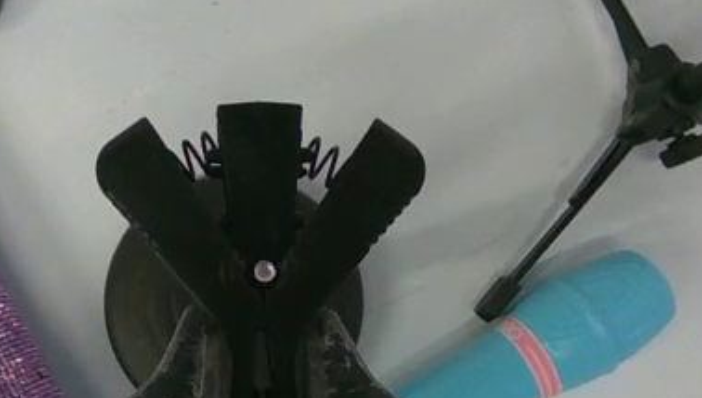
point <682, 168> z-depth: 39.8 cm.
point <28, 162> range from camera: 33.6 cm.
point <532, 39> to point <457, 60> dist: 3.9 cm.
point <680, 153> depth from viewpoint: 36.0 cm.
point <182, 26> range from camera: 35.9 cm.
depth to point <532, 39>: 39.2 cm.
